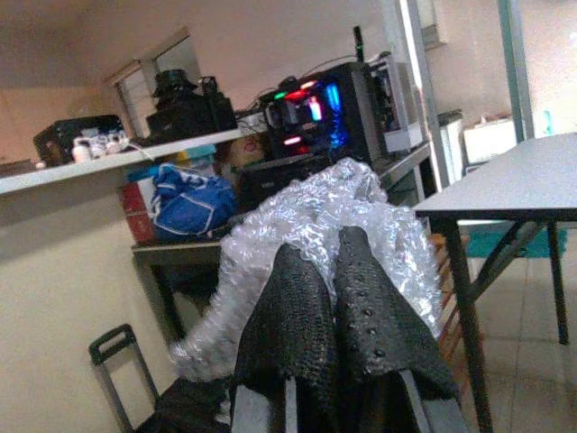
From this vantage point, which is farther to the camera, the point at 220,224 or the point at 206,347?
the point at 220,224

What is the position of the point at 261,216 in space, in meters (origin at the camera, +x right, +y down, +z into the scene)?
(-0.011, 0.001, 0.126)

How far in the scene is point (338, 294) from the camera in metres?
0.072

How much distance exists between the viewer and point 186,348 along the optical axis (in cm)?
12.6

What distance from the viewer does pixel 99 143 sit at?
136.1cm

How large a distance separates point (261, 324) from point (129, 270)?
1302 mm

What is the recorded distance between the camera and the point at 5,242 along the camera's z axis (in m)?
0.985

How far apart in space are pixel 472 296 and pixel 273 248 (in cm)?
80.4

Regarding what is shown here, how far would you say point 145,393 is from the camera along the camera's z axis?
3.997ft

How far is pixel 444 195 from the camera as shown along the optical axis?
784mm

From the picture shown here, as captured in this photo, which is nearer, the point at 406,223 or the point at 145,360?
the point at 406,223

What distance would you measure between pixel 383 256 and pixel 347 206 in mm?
19

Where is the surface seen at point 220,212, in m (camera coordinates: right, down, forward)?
(-0.218, -0.004, 1.109)

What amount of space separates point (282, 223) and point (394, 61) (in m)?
1.580

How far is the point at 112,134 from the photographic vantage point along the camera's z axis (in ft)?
4.663

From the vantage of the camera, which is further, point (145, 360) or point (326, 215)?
point (145, 360)

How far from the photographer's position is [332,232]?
9.8 cm
